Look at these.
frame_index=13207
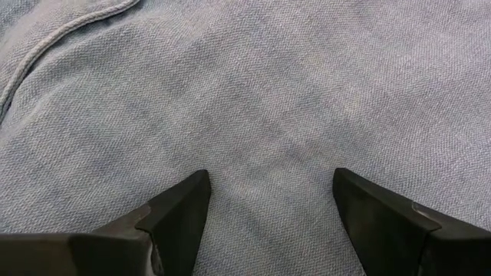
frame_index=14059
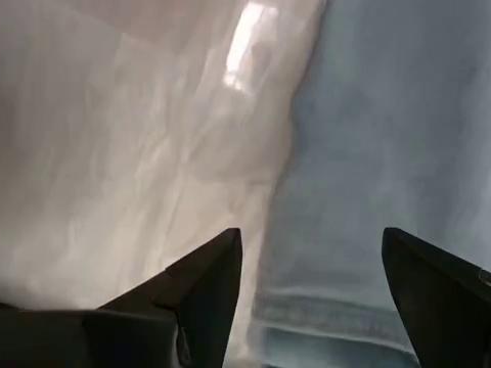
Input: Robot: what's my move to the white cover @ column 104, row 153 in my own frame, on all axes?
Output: Move 3.8 inches left, 0.6 inches up and 2.4 inches forward.
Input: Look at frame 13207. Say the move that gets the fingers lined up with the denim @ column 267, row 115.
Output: Move the gripper 0.0 inches left and 1.1 inches up.
